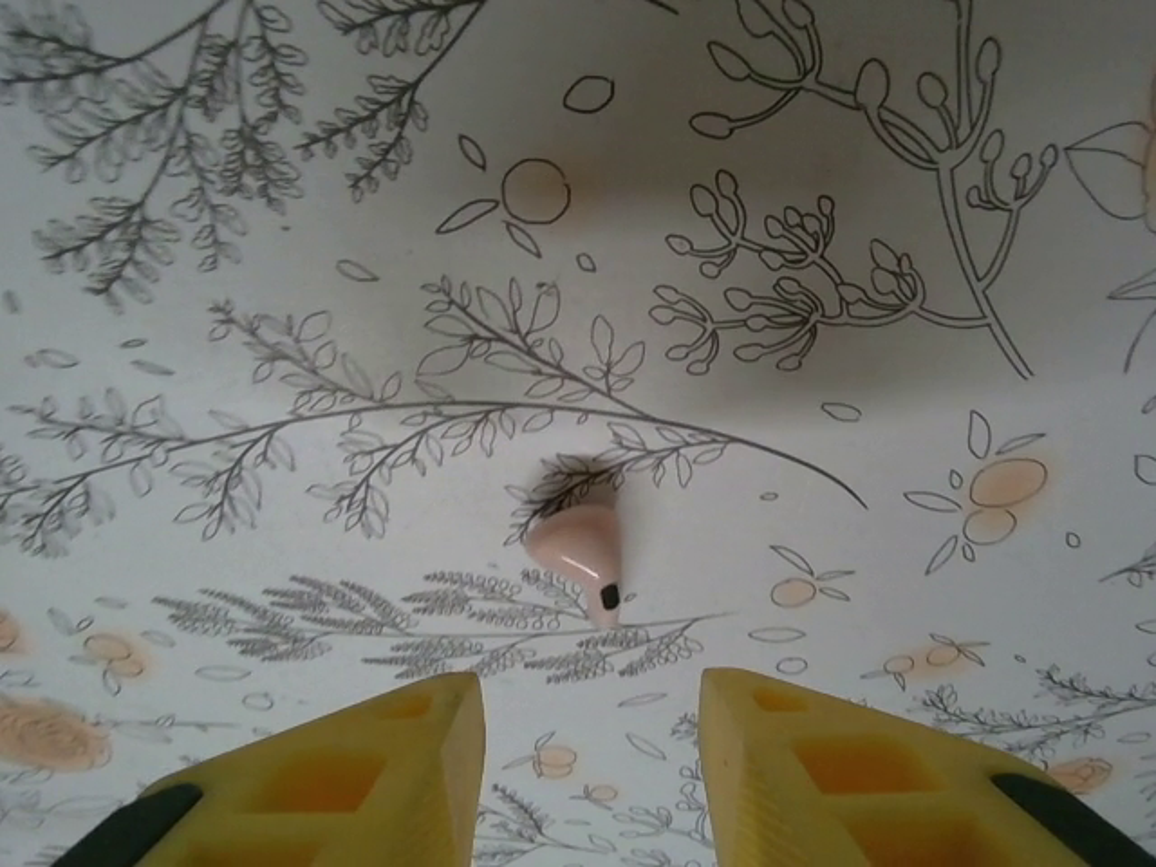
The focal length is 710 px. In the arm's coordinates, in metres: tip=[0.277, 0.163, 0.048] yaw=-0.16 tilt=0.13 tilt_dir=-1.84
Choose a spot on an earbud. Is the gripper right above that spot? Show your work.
Earbud: pixel (575, 542)
Going straight down, the gripper lands at: (591, 568)
Gap right in the image ≈ -0.003 m
Gap up in the image ≈ 0.005 m
Image right, in the arm's axes = (cos(yaw), sin(yaw)) = (cos(-0.16), sin(-0.16)) = (0.987, -0.159)
Image up, in the arm's axes = (-sin(yaw), cos(yaw)) = (0.159, 0.987)
Move = gap right × image right + gap up × image up = -0.003 × (0.987, -0.159) + 0.005 × (0.159, 0.987) = (-0.002, 0.005) m
Goal = tip + move = (0.277, 0.163) + (-0.002, 0.005) = (0.275, 0.168) m
Length of the move = √((-0.002)² + 0.005²) = 0.005 m
Lined up (within 0.02 m)? 0.005 < 0.02, so yes
